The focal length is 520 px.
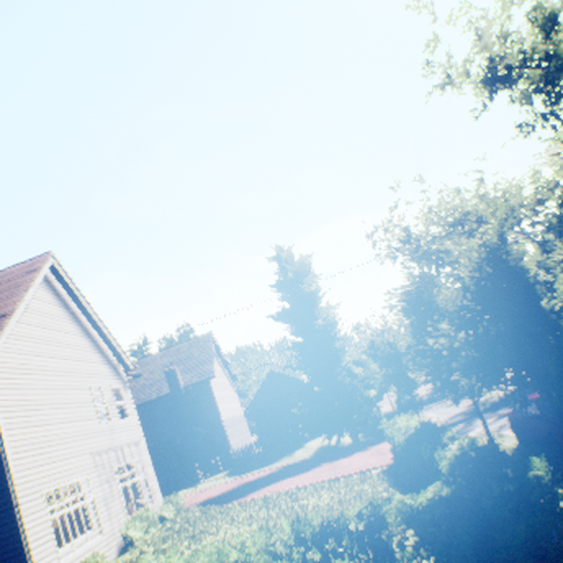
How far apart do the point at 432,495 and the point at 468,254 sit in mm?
5446

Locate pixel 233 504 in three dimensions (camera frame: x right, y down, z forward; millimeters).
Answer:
(-2071, 9698, 22552)

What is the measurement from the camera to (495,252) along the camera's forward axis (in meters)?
12.3

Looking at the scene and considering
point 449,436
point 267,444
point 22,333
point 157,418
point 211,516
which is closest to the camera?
point 449,436

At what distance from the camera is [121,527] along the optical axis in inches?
717

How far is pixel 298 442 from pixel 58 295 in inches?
924

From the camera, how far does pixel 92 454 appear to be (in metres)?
18.5

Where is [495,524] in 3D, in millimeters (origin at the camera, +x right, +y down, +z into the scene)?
(3508, 3997, 8485)

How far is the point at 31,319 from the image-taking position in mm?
18020

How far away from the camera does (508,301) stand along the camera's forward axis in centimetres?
1183

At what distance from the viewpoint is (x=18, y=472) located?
14181 millimetres

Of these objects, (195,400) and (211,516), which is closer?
(211,516)

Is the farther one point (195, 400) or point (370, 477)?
point (195, 400)

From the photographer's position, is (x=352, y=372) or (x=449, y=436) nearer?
(x=449, y=436)

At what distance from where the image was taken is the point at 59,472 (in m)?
16.1

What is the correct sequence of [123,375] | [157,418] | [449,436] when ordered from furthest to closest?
[157,418], [123,375], [449,436]

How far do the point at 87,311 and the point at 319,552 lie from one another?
16.1 m

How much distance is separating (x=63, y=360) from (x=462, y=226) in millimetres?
31300

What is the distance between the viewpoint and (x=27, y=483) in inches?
564

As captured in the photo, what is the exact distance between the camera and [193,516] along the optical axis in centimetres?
1995

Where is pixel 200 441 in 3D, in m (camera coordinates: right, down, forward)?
(-6.23, 12.39, 40.39)

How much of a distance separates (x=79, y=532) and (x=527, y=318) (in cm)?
2202

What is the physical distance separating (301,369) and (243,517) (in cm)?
1698
